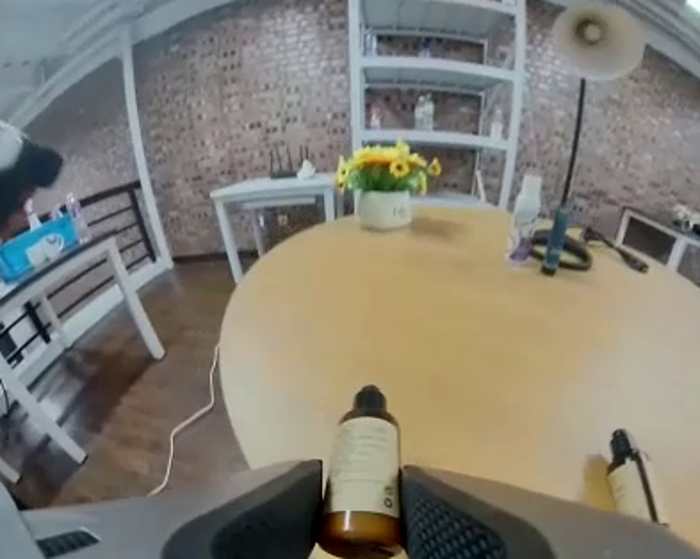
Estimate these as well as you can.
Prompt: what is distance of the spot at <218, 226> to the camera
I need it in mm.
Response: approximately 2667 mm

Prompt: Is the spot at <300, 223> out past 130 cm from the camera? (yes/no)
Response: yes

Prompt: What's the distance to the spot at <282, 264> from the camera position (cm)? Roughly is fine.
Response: approximately 46 cm

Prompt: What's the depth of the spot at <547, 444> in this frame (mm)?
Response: approximately 137 mm

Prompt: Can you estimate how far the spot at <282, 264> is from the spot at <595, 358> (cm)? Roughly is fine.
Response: approximately 45 cm

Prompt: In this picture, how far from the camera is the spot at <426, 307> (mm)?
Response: approximately 309 mm

